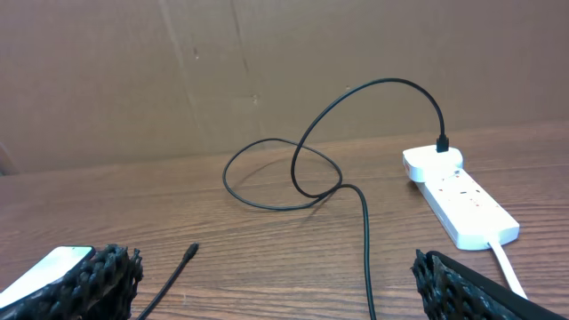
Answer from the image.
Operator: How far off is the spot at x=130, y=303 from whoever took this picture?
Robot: approximately 9.0 cm
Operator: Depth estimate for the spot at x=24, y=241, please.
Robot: approximately 48.1 cm
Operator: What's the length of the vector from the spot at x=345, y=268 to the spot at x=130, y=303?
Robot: approximately 26.5 cm
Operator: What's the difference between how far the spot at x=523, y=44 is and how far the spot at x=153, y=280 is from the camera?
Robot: approximately 13.9 cm
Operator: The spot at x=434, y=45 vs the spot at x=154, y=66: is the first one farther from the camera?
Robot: nope
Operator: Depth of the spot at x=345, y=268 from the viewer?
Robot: approximately 31.5 cm
